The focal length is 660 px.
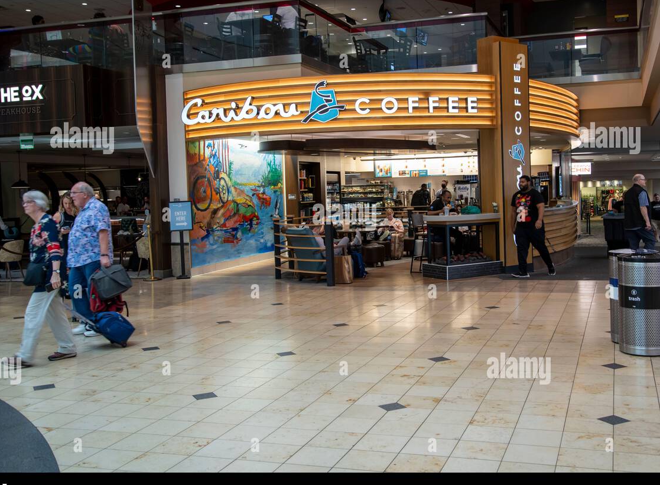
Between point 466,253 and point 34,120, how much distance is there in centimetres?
788

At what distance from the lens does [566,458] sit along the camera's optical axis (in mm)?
3349

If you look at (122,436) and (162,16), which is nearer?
(122,436)

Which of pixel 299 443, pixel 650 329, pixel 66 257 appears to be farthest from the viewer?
pixel 66 257

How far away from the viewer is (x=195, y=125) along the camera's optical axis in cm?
1166

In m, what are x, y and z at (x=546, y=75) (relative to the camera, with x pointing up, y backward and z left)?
(3.45, -13.66, -4.50)

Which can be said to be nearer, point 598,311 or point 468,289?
point 598,311

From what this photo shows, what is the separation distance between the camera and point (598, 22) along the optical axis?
63.0 feet

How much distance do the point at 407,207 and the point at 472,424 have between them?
13.9 m

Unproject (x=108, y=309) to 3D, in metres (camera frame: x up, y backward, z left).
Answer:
(-0.66, -6.60, 2.19)

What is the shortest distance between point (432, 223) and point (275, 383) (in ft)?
19.5

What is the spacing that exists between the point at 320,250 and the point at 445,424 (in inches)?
265

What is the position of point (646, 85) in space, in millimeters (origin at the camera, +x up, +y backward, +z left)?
(2788, -11647, -5617)

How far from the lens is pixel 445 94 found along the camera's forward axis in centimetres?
1041

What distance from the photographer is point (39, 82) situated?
11677 millimetres

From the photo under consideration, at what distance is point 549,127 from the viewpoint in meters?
11.6

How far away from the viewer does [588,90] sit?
546 inches

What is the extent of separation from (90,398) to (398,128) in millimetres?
6922

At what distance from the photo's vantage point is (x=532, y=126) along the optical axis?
36.9 ft

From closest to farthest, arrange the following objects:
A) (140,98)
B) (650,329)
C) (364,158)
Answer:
(650,329) < (140,98) < (364,158)

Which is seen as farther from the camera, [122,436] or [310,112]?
[310,112]

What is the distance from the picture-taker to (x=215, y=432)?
13.2ft
